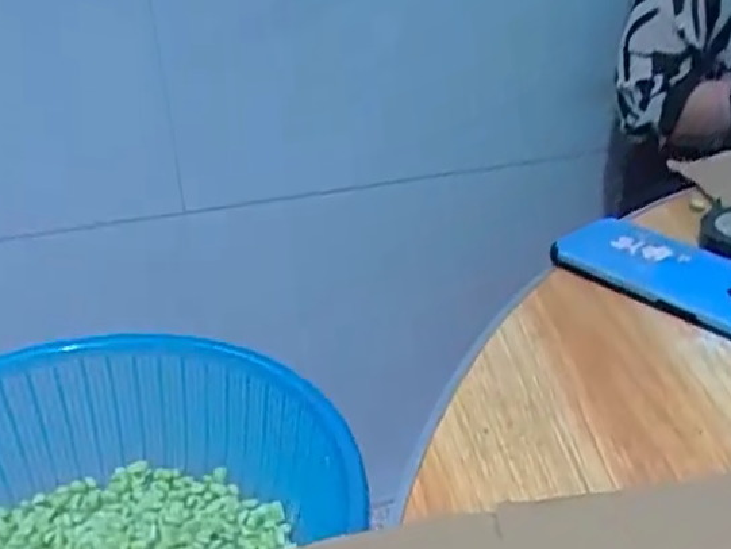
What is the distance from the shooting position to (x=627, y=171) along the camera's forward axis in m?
0.96

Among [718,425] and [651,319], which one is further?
[651,319]

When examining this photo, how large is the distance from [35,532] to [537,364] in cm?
44.9

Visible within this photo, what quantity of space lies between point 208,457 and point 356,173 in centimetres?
37.8

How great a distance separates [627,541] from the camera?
0.34 m

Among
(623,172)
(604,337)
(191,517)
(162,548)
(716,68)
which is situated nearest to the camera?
(604,337)

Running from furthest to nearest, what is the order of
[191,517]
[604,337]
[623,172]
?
1. [623,172]
2. [191,517]
3. [604,337]

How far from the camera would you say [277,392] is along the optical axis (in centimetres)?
68.0

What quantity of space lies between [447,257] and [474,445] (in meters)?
0.76

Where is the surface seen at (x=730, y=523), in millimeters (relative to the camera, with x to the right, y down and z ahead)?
(156, 107, 339)

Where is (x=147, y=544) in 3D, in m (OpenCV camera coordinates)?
(-0.157, 0.195, 0.596)

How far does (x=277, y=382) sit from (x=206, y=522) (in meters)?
0.13

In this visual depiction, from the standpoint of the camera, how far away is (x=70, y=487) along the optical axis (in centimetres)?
71.5

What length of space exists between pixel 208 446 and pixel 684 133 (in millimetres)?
616

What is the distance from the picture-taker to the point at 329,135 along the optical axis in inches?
34.43

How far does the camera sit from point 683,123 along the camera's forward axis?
89.7 cm

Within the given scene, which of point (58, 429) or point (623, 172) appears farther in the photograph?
point (623, 172)

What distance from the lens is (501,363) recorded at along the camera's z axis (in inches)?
17.97

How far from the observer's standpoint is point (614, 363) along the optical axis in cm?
44.6

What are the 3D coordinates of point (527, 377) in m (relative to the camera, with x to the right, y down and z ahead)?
(0.089, 0.057, 0.444)

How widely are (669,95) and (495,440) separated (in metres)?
0.63

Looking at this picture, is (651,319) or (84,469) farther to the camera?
(84,469)

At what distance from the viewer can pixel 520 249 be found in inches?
47.81
